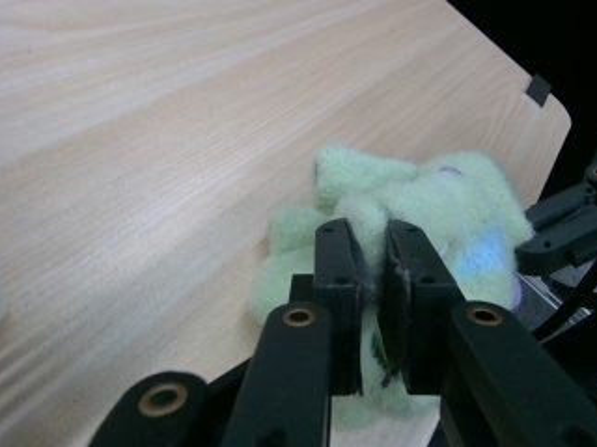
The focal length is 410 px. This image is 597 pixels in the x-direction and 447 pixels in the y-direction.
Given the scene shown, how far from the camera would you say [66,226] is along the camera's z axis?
5.93 inches

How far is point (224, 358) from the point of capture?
14.6cm

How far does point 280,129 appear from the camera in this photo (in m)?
0.215

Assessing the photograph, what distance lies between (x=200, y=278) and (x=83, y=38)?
0.132 meters

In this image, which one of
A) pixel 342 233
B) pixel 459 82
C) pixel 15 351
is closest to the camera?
pixel 342 233

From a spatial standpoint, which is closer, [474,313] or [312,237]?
[474,313]

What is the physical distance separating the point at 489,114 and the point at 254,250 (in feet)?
0.762

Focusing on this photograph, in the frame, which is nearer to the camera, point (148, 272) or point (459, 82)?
point (148, 272)

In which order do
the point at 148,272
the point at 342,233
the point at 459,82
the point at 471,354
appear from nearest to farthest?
the point at 471,354 → the point at 342,233 → the point at 148,272 → the point at 459,82

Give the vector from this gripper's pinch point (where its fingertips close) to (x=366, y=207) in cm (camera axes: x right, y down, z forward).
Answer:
(-0.1, -1.1, 0.0)

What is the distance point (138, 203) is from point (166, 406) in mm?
122

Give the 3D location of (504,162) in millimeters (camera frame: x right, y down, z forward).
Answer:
(147, -43, 276)

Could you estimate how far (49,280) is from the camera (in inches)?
5.51

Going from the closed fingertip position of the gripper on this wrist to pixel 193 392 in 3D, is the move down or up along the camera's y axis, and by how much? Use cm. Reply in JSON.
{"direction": "down", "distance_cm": 1.7}

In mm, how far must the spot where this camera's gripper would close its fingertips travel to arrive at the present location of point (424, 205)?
20

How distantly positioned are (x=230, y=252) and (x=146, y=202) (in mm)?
39

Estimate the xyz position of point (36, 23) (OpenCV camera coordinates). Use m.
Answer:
(-0.118, -0.091, 0.192)

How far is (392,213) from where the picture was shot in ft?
0.369

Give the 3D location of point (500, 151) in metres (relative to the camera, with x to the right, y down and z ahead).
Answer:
(0.147, -0.052, 0.280)

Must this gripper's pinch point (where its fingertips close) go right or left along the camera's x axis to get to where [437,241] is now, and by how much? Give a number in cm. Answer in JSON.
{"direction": "right", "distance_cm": 1.9}

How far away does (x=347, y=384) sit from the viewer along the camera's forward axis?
0.078m

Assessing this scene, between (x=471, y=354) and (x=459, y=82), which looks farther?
(x=459, y=82)

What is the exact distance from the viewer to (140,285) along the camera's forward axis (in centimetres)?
14.9

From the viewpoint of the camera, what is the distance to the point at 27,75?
6.96 inches

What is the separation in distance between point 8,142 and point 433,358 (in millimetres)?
167

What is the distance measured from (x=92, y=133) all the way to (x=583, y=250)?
0.669 feet

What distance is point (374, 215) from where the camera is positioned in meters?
0.108
